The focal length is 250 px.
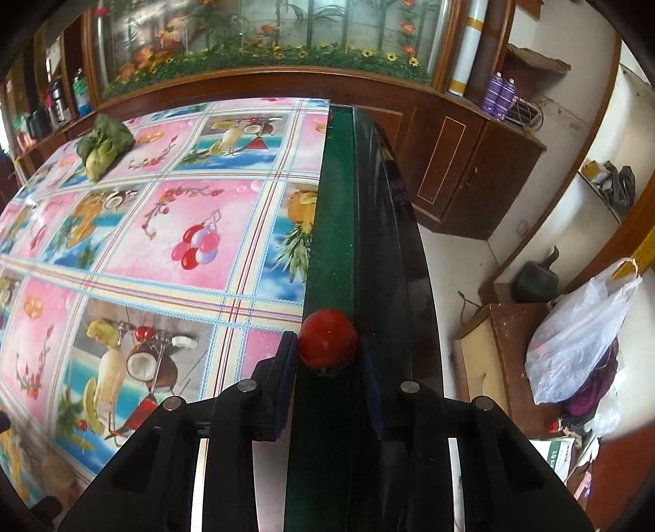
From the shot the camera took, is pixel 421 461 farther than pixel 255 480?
No

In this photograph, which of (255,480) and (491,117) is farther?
(491,117)

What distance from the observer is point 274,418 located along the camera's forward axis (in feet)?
0.224

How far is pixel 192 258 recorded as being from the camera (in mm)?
165

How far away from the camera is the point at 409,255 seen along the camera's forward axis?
188mm

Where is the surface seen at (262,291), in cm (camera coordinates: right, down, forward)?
(-3.9, 1.1, 15.6)

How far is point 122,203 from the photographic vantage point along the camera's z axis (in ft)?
0.649

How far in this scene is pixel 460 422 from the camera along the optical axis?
0.206ft

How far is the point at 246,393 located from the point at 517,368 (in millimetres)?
753

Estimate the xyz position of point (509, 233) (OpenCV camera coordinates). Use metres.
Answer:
(1.018, -0.221, 1.109)

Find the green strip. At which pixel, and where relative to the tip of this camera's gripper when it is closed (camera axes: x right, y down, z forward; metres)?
[332,229], offset (0.004, -0.070, 0.064)

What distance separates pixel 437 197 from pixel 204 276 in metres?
1.246

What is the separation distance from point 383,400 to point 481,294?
125.3 cm

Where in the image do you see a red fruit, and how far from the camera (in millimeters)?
(328, 344), 113 millimeters

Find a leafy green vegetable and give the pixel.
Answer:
(105, 143)

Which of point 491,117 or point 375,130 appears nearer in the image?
point 375,130

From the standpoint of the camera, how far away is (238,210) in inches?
7.78

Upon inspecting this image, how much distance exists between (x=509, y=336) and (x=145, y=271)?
817mm

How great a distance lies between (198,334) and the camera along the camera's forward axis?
5.26 inches

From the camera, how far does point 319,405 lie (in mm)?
118
